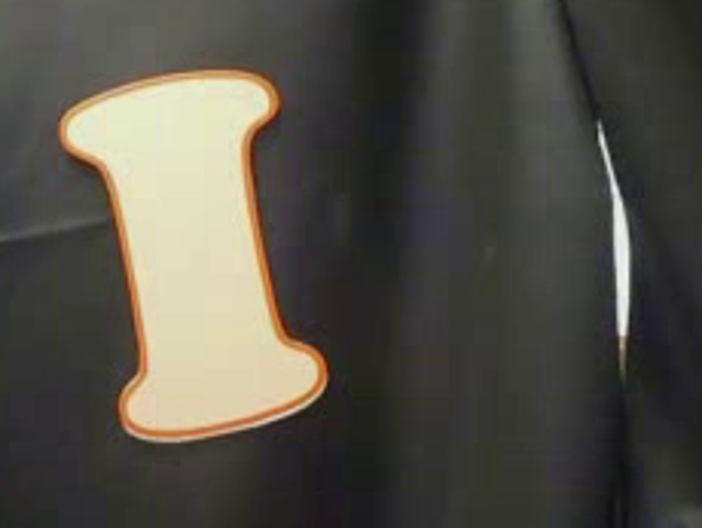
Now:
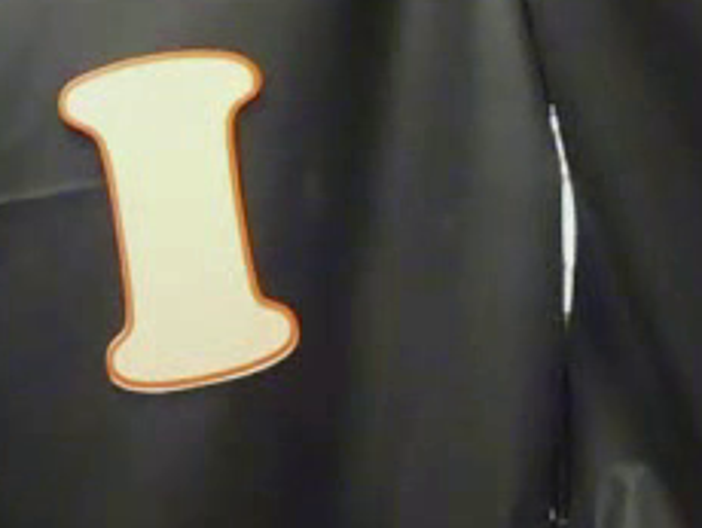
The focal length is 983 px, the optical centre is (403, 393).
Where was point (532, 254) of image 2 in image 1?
[583, 279]
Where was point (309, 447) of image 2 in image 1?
[344, 494]
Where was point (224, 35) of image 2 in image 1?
[237, 52]
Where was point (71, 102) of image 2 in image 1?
[74, 130]
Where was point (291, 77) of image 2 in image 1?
[312, 96]
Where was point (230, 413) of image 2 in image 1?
[256, 461]
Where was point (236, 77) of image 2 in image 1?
[251, 98]
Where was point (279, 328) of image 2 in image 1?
[305, 369]
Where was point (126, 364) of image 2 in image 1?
[140, 412]
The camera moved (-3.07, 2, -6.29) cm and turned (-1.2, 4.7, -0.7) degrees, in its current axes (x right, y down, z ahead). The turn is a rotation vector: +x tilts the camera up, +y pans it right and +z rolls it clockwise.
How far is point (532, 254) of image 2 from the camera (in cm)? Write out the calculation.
In image 1: (583, 279)
Lens distortion: too large to triangulate
Depth by eye ≈ 78.7 cm
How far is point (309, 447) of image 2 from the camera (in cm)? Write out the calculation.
In image 1: (344, 494)
Lens distortion: too large to triangulate
Depth by eye ≈ 80.1 cm
